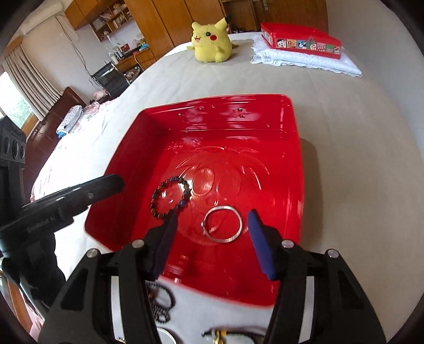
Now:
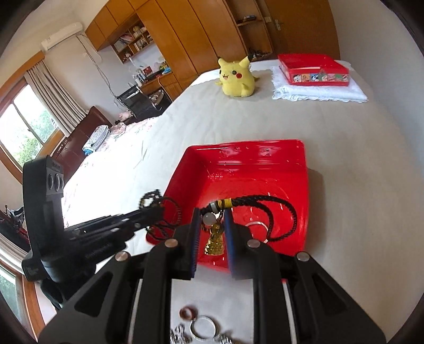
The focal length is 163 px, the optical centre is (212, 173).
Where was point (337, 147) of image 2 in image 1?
[331, 116]
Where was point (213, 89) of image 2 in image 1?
[186, 56]
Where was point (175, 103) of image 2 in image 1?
[144, 73]
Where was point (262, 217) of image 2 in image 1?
[233, 200]
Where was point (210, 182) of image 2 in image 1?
[168, 155]
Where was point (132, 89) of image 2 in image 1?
[107, 66]
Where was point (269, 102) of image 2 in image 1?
[248, 66]
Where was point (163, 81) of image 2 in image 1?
[140, 58]
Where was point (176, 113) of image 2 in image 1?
[143, 82]
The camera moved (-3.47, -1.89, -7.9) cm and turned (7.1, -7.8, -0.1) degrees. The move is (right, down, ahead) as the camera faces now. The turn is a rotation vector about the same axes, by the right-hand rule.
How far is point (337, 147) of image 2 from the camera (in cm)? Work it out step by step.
In image 1: (331, 116)
Lens distortion: too large to triangulate
Depth ≈ 28.1 cm
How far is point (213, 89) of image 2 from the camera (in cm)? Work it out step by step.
In image 1: (186, 56)
Lens distortion: too large to triangulate
Depth ≈ 70.7 cm
